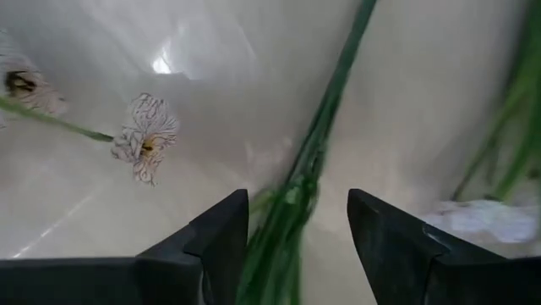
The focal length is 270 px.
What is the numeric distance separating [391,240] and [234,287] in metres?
0.049

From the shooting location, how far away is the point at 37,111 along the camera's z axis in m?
0.107

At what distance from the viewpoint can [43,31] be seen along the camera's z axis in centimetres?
9.7

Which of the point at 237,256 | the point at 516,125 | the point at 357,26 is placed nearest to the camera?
the point at 237,256

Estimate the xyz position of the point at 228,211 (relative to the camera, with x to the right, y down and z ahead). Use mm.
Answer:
(-14, 17, 84)

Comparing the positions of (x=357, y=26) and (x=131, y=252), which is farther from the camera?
(x=131, y=252)

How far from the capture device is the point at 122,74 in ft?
0.344

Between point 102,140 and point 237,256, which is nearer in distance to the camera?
point 237,256

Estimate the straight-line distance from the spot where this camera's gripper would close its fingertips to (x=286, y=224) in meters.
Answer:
0.032

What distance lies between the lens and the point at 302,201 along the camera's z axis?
0.135 m

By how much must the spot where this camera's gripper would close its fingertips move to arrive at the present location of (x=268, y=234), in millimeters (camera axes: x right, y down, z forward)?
(-12, 20, 27)

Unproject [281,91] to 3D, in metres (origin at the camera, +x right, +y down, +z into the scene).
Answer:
(0.004, -0.027, 0.114)

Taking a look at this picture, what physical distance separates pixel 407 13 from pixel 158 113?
10.8cm

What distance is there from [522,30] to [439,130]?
51 mm

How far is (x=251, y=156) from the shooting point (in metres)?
0.124

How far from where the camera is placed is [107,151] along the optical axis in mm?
116

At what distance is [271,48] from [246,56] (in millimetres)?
10

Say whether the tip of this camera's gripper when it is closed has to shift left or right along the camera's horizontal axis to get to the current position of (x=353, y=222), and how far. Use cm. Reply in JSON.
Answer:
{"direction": "right", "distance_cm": 1.9}

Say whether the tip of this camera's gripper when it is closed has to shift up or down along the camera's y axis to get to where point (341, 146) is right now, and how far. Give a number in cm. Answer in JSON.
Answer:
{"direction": "up", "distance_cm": 2.3}

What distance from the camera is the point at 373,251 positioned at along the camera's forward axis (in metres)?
0.084

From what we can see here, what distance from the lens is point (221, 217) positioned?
0.080 metres

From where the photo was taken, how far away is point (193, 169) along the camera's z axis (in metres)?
0.124

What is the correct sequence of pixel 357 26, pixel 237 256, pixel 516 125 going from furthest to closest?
pixel 516 125, pixel 357 26, pixel 237 256

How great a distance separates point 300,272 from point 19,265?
0.453 feet

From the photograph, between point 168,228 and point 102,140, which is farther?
point 168,228

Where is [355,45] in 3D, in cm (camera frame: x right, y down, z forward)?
(3.3, -4.5, 11.0)

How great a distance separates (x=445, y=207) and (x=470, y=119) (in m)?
0.046
